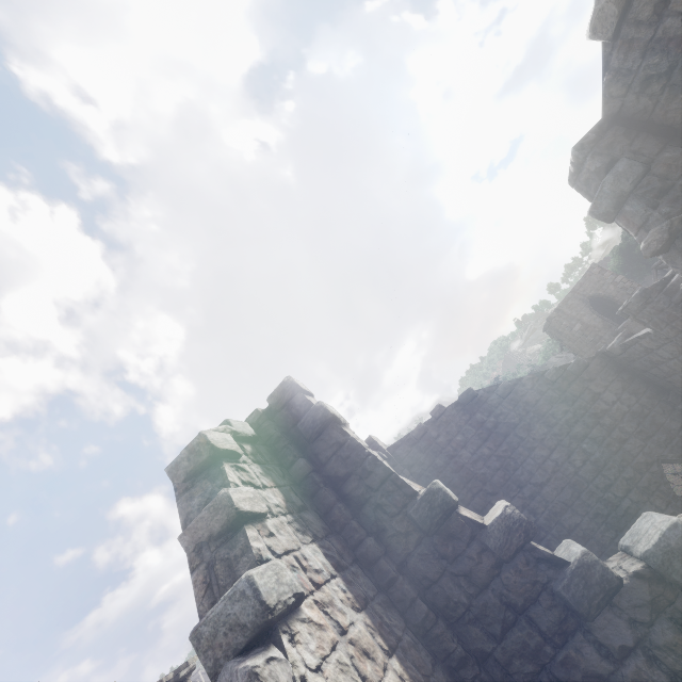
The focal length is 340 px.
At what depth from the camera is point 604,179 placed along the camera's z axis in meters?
6.00

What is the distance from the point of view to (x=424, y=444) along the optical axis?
14.3 metres

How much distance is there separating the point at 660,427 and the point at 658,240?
385 inches

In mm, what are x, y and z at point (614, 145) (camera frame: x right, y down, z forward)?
(4975, -3559, 6207)

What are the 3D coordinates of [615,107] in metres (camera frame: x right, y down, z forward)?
(4.97, -4.23, 6.17)

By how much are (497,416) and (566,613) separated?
997 centimetres

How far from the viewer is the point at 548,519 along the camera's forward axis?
39.4 feet

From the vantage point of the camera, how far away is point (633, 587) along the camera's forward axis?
4.18 metres

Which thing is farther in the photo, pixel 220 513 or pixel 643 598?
pixel 643 598

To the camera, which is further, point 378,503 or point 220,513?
point 378,503

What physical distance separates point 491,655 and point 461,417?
1020 cm

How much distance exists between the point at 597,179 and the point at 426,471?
11308 millimetres

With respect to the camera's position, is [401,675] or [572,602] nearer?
[401,675]

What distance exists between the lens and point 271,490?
485 cm

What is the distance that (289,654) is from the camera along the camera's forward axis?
2732 mm

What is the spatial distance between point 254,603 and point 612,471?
45.2ft

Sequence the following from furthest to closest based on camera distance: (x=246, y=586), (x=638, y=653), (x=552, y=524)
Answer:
(x=552, y=524), (x=638, y=653), (x=246, y=586)

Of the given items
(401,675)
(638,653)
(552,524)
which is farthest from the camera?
(552,524)

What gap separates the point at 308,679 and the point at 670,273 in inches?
456

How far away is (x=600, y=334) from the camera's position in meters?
28.2

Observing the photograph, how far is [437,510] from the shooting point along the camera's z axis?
514cm

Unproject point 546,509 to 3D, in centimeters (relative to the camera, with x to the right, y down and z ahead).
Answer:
(729, 601, 1212)

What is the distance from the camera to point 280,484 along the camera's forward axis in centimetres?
526
